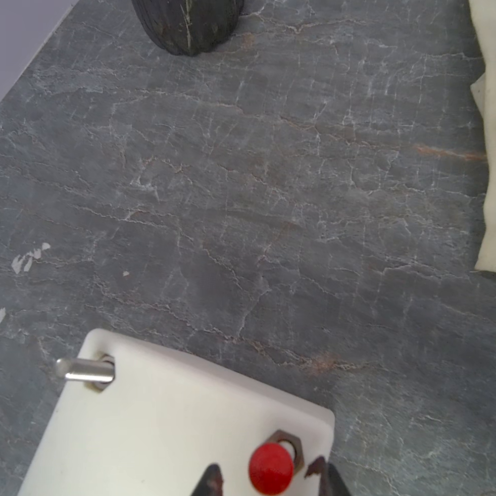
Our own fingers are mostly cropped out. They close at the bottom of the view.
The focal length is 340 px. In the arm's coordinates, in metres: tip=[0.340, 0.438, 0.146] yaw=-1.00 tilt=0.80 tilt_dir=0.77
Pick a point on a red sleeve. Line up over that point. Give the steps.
Red sleeve: at (270, 474)
Where the gripper would land: (269, 486)
Offset right in the image ≈ 0.000 m
Offset up in the image ≈ 0.004 m
Image right, in the arm's axes = (cos(yaw), sin(yaw)) = (cos(-1.00), sin(-1.00)) = (0.540, -0.841)
Image up, in the arm's axes = (-sin(yaw), cos(yaw)) = (0.841, 0.540)
Move = offset right · image right + offset up · image up = 0.000 · (0.540, -0.841) + 0.004 · (0.841, 0.540) = (0.003, 0.002) m
Target = tip + move = (0.340, 0.438) + (0.003, 0.002) = (0.343, 0.440) m
Distance to move = √(0.003² + 0.002²) = 0.004 m
Lined up before moving (within 0.02 m)? 0.004 < 0.02, so yes
